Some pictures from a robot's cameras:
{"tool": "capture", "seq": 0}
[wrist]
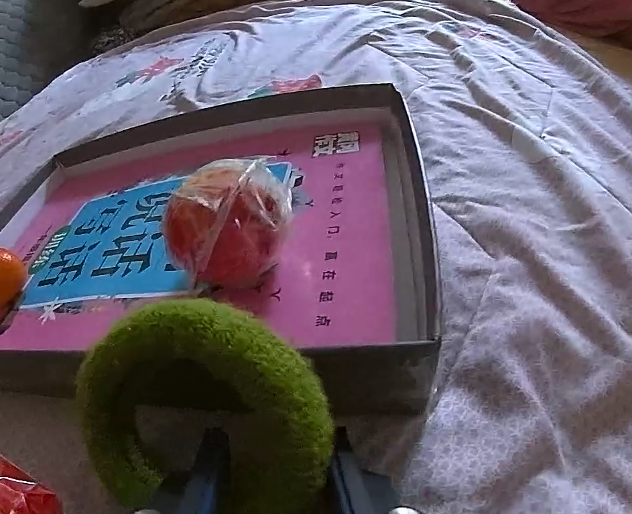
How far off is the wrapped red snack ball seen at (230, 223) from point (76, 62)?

128.9 cm

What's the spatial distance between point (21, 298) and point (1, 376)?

8.0 cm

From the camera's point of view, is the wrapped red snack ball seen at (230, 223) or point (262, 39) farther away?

point (262, 39)

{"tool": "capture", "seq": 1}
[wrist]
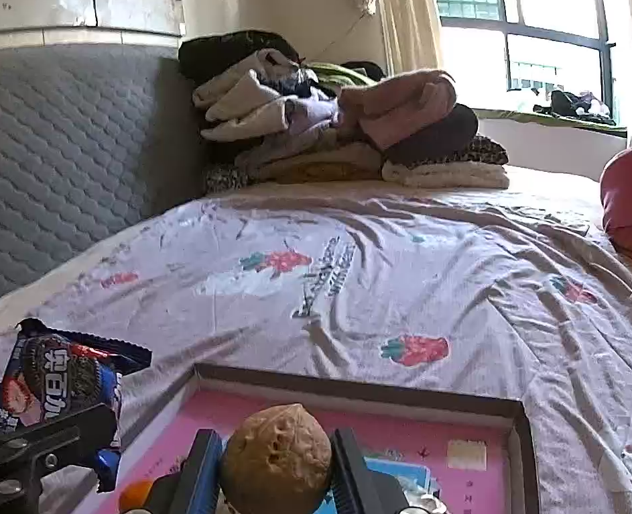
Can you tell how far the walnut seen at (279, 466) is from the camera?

9.2 cm

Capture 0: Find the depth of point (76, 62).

102.9 cm

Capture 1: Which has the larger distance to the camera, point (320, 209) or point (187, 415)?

point (320, 209)

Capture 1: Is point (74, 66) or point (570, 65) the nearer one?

point (74, 66)

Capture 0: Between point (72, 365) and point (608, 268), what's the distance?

22.6 cm

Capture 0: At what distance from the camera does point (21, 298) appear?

21.2 cm

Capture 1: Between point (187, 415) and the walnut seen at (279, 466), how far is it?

28.2 cm

